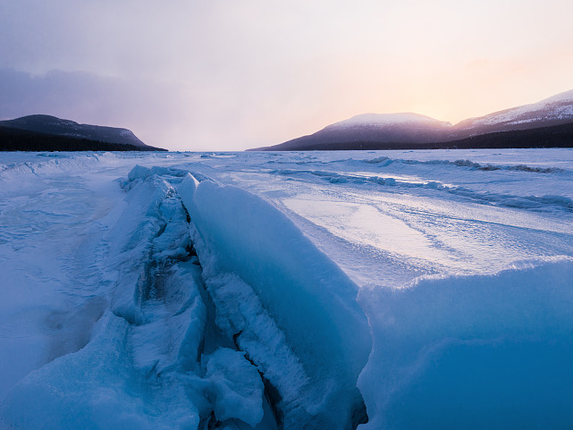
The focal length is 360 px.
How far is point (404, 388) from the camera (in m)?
1.203
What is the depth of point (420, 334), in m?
1.261
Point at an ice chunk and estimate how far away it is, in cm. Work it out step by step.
Location: (234, 386)
Edge pixels: (217, 349), (252, 425)
Apparent span = √((252 - 217)² + (425 - 349)²) = 84 px
Real span ≈ 38.0 cm
Depth = focal length · real span / apparent span = 360 · 38.0 / 84 = 162.9 cm
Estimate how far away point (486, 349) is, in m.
1.179
